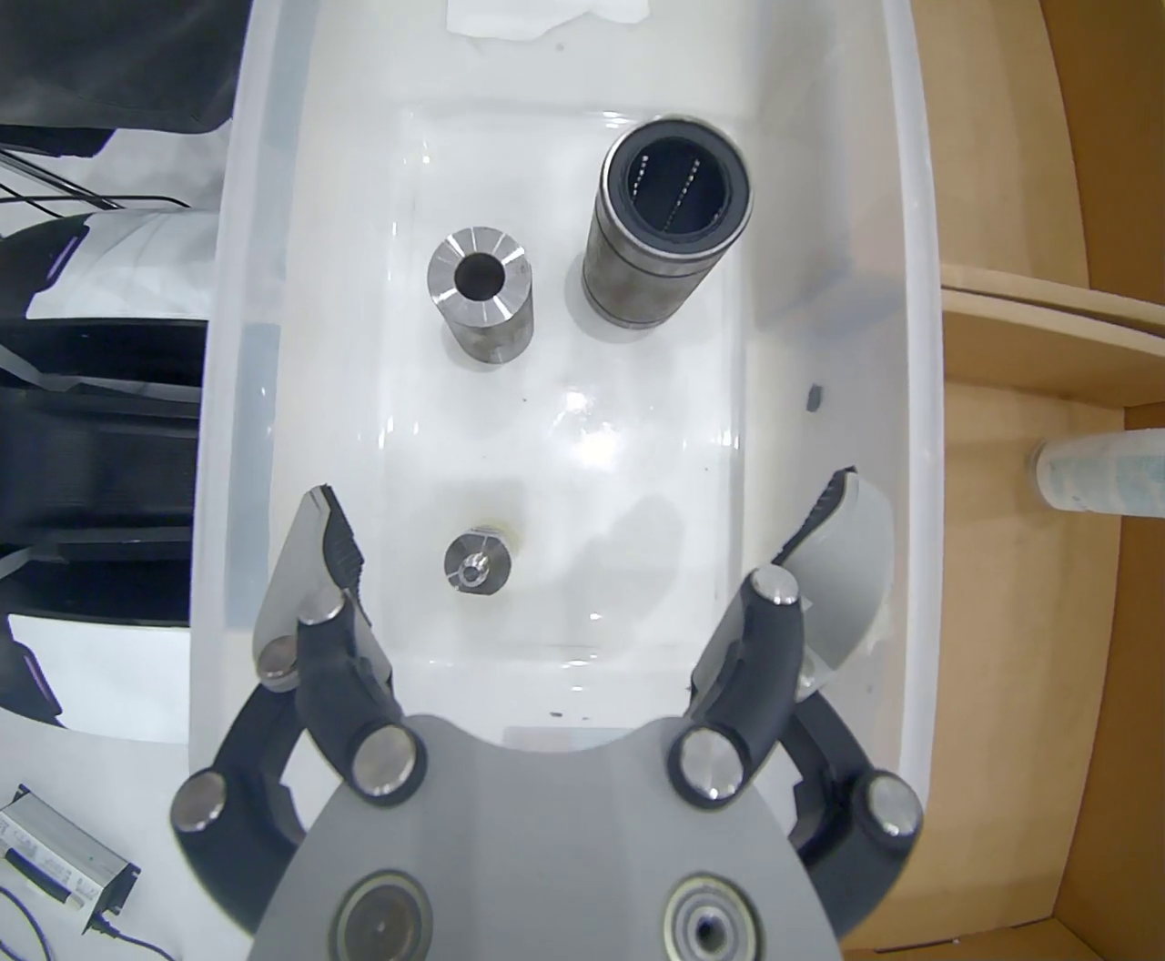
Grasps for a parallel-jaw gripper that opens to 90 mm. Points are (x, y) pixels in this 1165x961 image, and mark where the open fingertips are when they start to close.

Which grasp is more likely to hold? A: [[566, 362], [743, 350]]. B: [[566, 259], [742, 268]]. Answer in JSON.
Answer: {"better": "B", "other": "misses"}

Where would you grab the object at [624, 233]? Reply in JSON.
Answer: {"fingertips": [[571, 193], [740, 274]]}

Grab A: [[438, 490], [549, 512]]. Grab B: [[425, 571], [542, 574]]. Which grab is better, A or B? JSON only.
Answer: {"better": "B", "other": "slips"}

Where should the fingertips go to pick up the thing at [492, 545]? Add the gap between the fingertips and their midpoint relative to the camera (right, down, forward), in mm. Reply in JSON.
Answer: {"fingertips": [[441, 520], [531, 587]], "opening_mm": 47, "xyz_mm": [-35, 38, 183]}

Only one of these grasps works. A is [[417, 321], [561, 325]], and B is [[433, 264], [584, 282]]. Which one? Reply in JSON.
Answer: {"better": "A", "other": "blocked"}

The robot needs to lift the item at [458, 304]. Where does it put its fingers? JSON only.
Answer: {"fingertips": [[423, 330], [555, 286]]}

